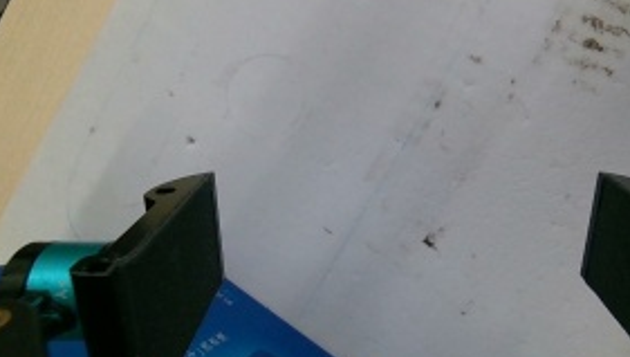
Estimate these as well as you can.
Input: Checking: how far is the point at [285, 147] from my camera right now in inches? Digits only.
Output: 11.4
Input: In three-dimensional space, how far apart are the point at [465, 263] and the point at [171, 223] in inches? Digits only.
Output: 8.1
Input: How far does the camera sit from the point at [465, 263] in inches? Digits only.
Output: 10.2
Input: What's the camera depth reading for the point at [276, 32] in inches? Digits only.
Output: 11.5
